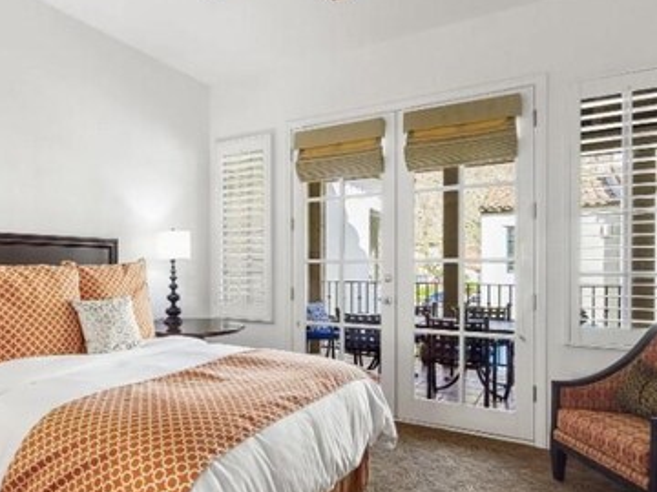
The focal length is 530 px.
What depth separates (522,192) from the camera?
3.60m

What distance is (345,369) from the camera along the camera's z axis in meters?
2.46

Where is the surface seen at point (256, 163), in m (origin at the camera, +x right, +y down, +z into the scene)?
(-0.63, -0.70, 4.47)

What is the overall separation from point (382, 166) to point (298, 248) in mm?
926

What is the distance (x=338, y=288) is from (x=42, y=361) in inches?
94.8

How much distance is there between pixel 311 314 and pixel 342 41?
2.09m

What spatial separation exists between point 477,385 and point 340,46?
2.65 meters

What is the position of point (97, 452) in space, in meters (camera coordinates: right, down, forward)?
(-0.63, 0.57, 1.35)

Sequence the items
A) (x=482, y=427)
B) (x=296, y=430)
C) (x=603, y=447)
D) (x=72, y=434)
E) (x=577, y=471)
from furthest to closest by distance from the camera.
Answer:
(x=482, y=427) → (x=577, y=471) → (x=603, y=447) → (x=296, y=430) → (x=72, y=434)

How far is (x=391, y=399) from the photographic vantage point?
3934 millimetres

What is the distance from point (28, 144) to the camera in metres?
3.03

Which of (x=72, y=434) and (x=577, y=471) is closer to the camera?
(x=72, y=434)

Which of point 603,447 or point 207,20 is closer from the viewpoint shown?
point 603,447

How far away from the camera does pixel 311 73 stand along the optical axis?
4.28 metres

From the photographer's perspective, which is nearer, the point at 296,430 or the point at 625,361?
the point at 296,430

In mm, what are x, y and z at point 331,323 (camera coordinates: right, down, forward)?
(4, 619, 4199)

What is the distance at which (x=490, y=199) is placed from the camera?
3732 millimetres

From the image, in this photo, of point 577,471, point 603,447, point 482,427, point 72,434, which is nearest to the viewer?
point 72,434

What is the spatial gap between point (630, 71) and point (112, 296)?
3214mm

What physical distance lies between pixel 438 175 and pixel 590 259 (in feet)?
3.57

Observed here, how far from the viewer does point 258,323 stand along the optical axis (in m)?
4.42

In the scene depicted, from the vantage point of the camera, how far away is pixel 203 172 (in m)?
4.57

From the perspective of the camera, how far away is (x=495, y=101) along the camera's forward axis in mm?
3654
